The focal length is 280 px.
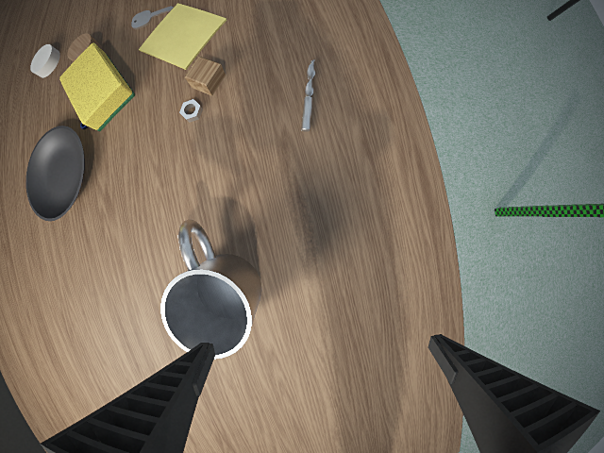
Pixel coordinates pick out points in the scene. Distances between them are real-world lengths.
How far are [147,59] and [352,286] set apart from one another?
0.337 m

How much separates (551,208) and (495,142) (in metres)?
0.549

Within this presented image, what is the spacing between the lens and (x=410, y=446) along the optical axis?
0.923 feet

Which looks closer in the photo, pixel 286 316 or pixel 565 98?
pixel 286 316

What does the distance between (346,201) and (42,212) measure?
0.346m

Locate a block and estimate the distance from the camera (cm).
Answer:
(205, 75), 22.8 cm

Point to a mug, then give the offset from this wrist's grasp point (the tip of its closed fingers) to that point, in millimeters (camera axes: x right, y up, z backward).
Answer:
(210, 296), offset (-98, -15, -146)

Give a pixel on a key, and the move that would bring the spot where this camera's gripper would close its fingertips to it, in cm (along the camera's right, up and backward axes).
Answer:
(147, 17), offset (-20.0, 31.0, -13.1)

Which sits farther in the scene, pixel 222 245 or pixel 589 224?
pixel 589 224

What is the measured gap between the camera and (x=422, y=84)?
47.54 inches

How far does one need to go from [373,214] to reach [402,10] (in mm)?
1596

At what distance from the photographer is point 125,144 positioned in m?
0.251

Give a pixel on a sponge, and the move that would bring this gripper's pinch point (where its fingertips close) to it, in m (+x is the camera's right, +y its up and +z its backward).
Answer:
(95,88), offset (-0.224, 0.197, -0.101)

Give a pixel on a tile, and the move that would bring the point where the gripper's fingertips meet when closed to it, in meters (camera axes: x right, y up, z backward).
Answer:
[182, 35], offset (-0.144, 0.269, -0.135)

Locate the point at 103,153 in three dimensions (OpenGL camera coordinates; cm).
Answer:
(-21.9, 8.1, -25.0)

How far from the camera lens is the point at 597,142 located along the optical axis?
51.57 inches

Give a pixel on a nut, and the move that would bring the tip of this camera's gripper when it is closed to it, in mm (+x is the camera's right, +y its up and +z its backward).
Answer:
(187, 107), offset (-124, 172, -136)

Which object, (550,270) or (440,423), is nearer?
(440,423)

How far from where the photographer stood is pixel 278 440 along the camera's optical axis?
27.0 centimetres

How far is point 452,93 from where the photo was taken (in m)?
1.218

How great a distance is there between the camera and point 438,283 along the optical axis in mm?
274

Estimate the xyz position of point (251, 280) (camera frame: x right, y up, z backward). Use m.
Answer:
(-0.041, -0.044, -0.222)

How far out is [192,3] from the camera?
24.9 cm
